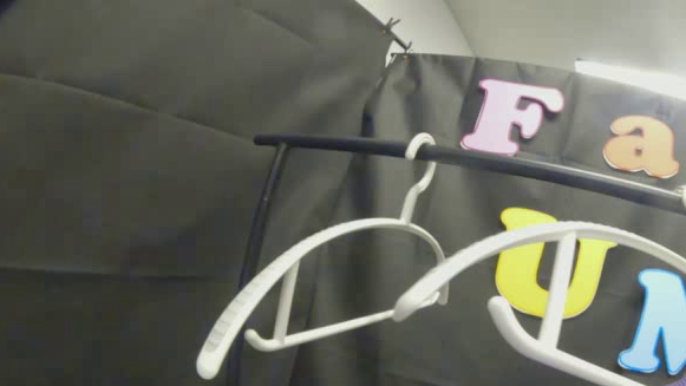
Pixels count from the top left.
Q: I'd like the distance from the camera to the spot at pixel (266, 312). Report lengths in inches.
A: ~35.5 inches.
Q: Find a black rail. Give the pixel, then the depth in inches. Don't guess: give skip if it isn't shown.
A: (583, 182), 10.0 inches
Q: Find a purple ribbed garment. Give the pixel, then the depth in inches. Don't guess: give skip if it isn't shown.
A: skip
